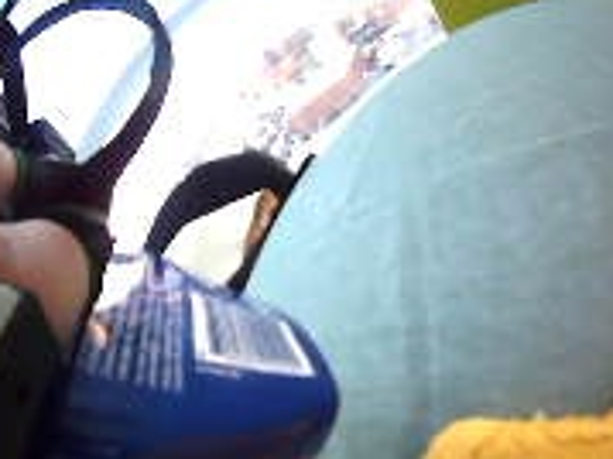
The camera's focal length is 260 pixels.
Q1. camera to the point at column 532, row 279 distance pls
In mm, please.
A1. About 102 mm

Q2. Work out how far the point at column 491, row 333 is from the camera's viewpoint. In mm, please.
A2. About 104 mm

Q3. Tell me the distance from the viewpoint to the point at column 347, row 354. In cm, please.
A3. About 16.2 cm

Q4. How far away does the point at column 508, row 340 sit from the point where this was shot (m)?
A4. About 0.095 m

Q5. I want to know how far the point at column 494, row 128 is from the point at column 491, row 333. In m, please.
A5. About 0.154 m

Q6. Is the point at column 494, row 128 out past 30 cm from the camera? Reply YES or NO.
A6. NO

